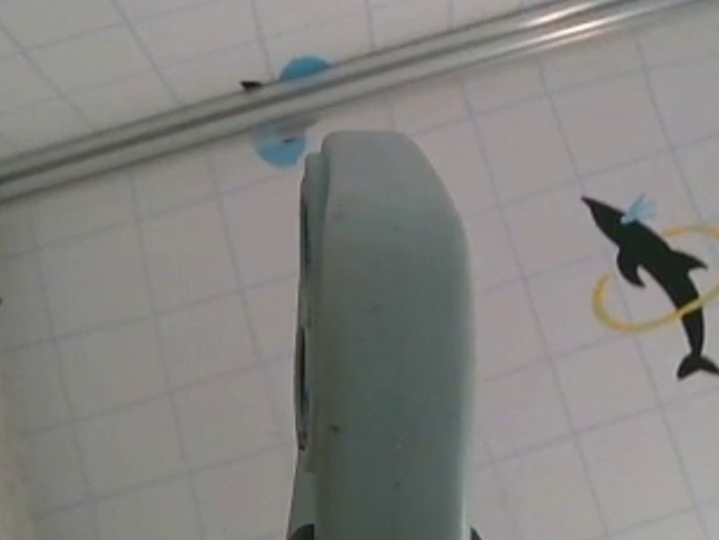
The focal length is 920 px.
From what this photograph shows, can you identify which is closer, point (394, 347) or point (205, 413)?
point (394, 347)

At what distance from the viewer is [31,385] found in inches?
31.99

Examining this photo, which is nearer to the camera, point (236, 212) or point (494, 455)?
point (494, 455)

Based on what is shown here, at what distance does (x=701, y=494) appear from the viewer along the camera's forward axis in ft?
2.492

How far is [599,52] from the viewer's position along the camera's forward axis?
0.852m

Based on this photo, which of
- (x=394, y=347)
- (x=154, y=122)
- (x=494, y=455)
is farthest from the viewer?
(x=154, y=122)

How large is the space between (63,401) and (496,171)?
43.9cm

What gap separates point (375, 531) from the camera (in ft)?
0.228

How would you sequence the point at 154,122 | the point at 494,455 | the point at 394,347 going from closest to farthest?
1. the point at 394,347
2. the point at 494,455
3. the point at 154,122

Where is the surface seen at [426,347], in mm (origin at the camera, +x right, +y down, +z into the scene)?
(5, 6, 68)

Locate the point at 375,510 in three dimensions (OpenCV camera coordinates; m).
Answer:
(0.001, 0.018, 0.069)

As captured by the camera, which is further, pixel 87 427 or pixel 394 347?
pixel 87 427

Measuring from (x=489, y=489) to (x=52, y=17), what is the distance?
0.507 meters

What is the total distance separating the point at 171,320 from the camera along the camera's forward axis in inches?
32.31

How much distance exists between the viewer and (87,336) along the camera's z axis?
32.33 inches

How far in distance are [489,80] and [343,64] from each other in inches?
5.46

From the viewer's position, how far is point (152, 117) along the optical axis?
32.80 inches

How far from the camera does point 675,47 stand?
2.784 feet

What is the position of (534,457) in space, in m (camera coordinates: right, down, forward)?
(0.148, 0.159, 0.775)

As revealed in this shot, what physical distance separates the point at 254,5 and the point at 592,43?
334mm

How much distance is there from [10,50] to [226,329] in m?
0.293

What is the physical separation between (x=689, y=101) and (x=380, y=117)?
287mm

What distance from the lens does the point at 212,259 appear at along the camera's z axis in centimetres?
83.1
